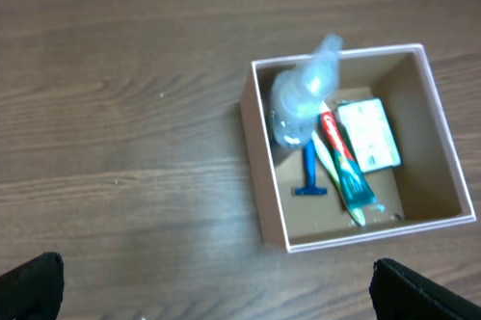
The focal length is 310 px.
Operator: Test item: indicate whether the toothpaste tube @ (359, 196) is located left or right of the gripper.
Robot: right
